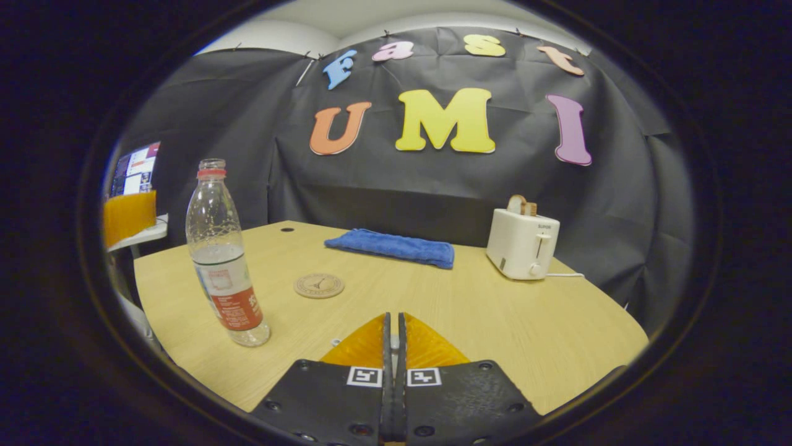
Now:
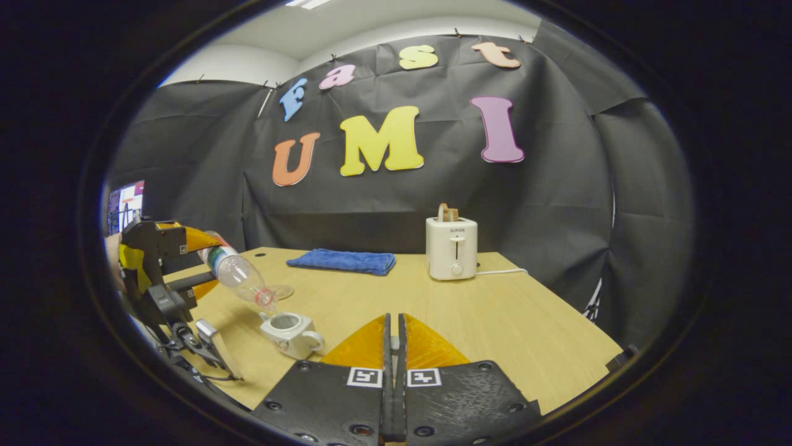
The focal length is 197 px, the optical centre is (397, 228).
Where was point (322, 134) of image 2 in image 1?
[374, 104]
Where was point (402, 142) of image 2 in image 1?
[472, 123]
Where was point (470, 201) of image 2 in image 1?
[538, 198]
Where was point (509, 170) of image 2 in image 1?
[576, 173]
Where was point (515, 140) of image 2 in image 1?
[585, 144]
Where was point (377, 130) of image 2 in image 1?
[444, 107]
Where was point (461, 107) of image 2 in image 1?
[533, 101]
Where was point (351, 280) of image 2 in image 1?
[412, 271]
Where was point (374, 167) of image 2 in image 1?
[437, 145]
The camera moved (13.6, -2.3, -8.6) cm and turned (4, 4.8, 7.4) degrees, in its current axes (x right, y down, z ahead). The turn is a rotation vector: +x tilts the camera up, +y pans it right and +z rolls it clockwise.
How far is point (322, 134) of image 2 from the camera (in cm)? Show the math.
Match in image 1: (374, 104)
Lens distortion: too large to triangulate
Depth by eye ≈ 79.7 cm
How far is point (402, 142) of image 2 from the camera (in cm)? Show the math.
Match in image 1: (472, 123)
Lens distortion: too large to triangulate
Depth by eye ≈ 67.5 cm
